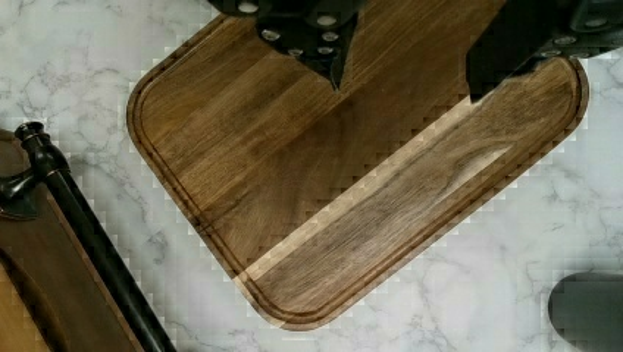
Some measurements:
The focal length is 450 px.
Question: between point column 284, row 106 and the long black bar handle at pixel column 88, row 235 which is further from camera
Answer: Point column 284, row 106 is further.

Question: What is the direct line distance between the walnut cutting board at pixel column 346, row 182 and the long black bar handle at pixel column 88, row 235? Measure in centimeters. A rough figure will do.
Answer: Best guess: 23 cm.

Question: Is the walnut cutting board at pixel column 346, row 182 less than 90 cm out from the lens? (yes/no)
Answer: Yes.

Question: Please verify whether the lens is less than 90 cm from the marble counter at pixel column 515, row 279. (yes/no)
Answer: Yes.

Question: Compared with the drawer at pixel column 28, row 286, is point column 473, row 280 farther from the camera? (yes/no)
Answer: Yes.

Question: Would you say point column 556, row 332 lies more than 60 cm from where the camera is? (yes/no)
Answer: No.

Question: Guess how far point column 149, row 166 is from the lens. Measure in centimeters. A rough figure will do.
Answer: 46 cm, roughly.

